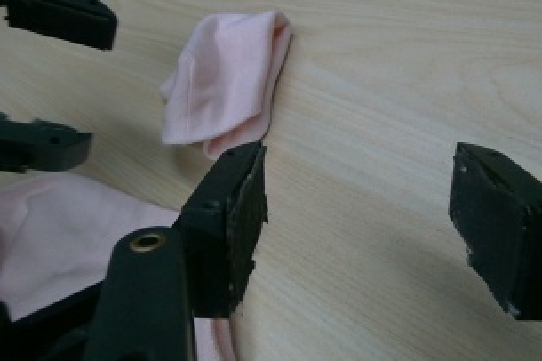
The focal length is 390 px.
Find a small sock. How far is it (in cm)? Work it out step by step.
Location: (224, 82)
Opposite edges: (204, 152), (237, 15)
Span in pixels = √((237 - 204)² + (152 - 15)²) = 141 px
True span ≈ 7.8 cm
Distance = focal length · true span / span in pixels = 390 · 7.8 / 141 = 21.6 cm
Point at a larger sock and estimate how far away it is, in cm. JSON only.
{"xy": [36, 235], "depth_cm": 21.2}
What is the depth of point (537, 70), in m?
0.15
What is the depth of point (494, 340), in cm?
11.8
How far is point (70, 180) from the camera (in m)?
0.22
